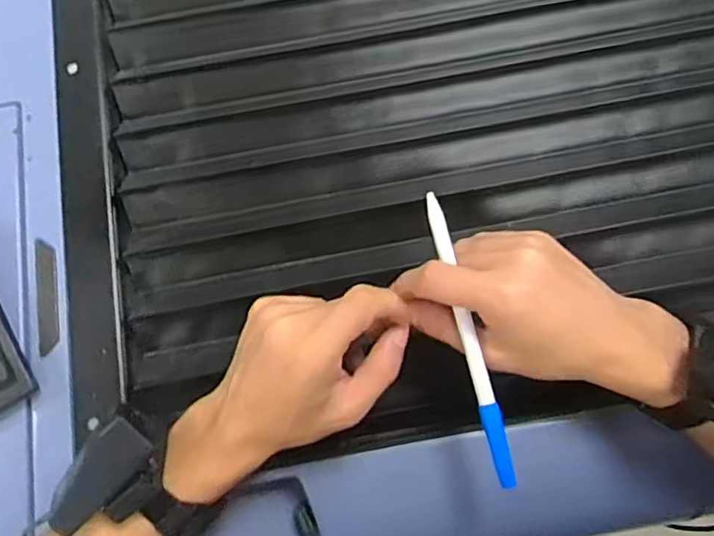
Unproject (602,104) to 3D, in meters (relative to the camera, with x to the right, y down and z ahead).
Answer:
(0.193, -0.129, 0.457)

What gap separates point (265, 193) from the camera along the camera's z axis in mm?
458

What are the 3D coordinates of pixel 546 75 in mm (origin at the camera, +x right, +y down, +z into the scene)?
(151, -154, 465)

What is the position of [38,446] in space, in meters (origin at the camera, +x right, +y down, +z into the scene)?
(-0.219, 0.122, 0.404)

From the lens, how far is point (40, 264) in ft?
1.428

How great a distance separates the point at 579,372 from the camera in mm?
322

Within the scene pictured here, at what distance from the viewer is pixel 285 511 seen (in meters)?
0.411

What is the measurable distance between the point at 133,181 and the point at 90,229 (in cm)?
4.9

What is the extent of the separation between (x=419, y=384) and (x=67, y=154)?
1.046ft

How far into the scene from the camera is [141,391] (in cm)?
40.9

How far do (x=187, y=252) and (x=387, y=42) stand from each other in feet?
0.774

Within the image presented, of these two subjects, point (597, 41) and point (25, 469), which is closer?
point (25, 469)

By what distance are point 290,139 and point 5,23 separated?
0.253m

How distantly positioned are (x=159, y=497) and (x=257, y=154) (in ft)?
0.855

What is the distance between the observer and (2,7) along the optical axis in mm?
490

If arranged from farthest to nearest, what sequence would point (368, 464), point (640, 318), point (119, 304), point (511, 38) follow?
point (511, 38) → point (119, 304) → point (368, 464) → point (640, 318)

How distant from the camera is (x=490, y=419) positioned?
1.079 ft

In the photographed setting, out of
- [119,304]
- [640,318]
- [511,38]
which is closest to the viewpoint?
[640,318]

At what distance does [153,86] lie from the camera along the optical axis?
0.475 metres

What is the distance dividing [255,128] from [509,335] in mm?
274

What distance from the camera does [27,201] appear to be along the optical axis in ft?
1.470

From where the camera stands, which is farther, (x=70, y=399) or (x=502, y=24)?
(x=502, y=24)

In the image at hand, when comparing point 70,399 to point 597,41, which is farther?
point 597,41
